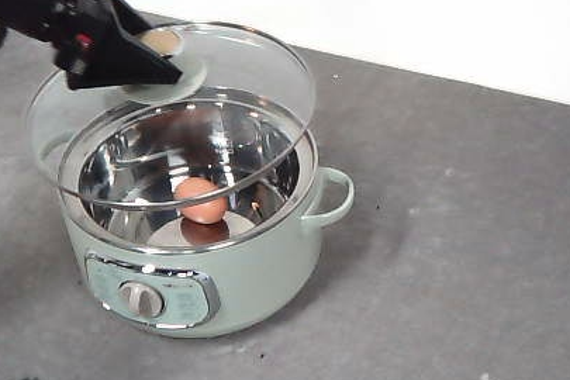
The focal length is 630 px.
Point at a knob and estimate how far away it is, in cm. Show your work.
Location: (142, 300)
Opposite edges: (119, 289), (162, 310)
Size in pixels = √((162 − 119)² + (310 − 289)²) = 48 px
Physical size ≈ 4.0 cm
Depth = focal length × physical size / size in pixels = 630 × 4.0 / 48 = 52.5 cm
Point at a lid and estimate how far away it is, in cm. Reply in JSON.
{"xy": [239, 100], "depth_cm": 61.6}
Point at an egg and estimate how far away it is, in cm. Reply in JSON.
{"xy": [204, 213], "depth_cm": 60.9}
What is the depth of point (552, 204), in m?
0.710
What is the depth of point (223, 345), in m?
0.604
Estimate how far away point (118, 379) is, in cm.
58.3
